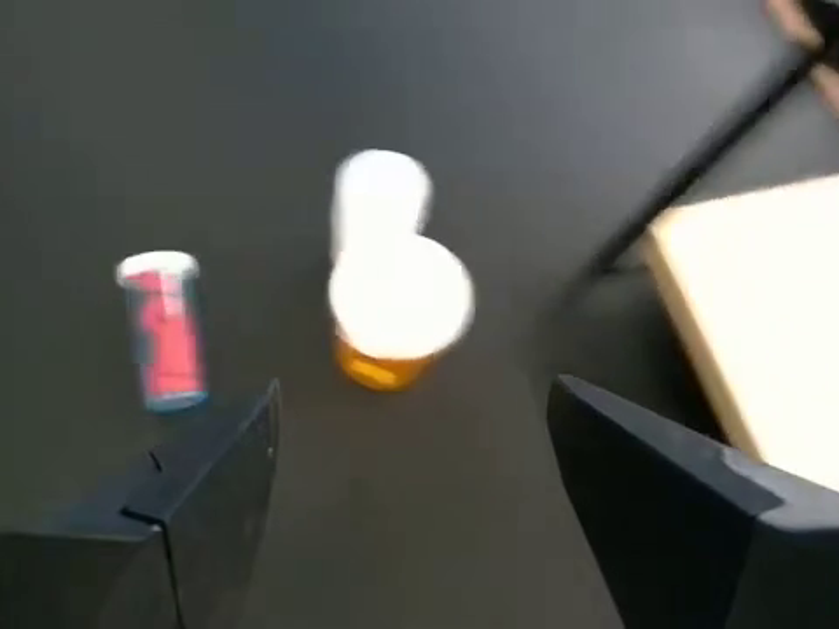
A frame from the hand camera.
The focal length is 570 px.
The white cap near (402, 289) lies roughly 8.7cm from the fingertips.
